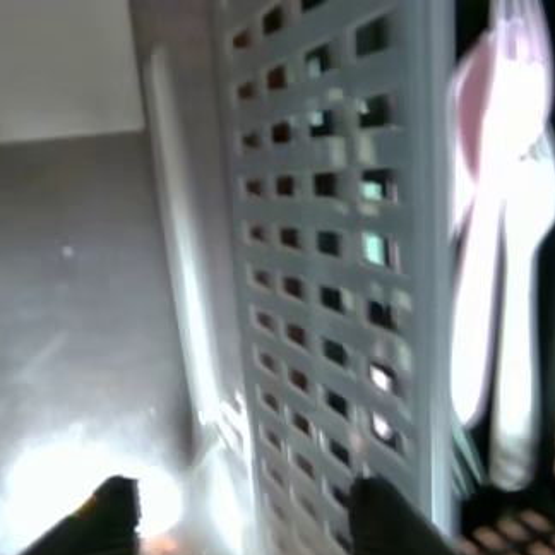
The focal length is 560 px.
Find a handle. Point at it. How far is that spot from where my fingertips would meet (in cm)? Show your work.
Where the fingertips would meet: at (231, 506), depth: about 9.5 cm
Handle: at (513, 463), depth: about 22.8 cm
Forward = object depth - fingertip depth = 22.8 - 9.5 = 13.3 cm
Right of the fingertips: about 11.5 cm
Down from the fingertips: about 3.0 cm
Distance = sqrt(forward^2 + right^2 + down^2) = sqrt(13.3^2 + 11.5^2 + 3.0^2) = 17.8 cm
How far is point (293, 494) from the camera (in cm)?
16.7
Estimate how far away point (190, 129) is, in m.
0.168
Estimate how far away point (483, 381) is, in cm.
21.6
